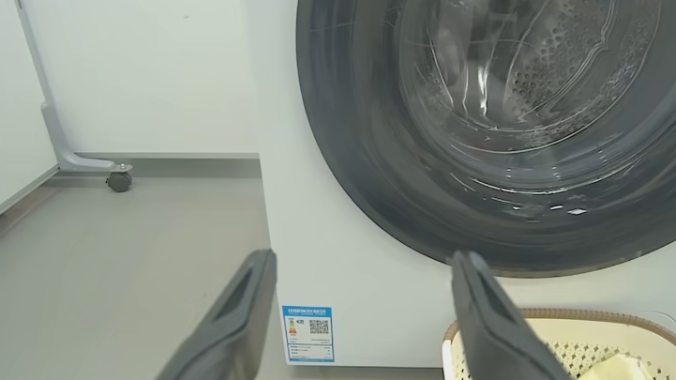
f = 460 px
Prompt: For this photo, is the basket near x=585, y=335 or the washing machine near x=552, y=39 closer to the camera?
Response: the washing machine

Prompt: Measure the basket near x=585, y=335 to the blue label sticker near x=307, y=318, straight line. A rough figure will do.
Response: 0.36 m

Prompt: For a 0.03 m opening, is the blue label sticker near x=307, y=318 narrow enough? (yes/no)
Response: no

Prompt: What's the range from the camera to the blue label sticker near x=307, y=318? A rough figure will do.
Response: 0.61 m

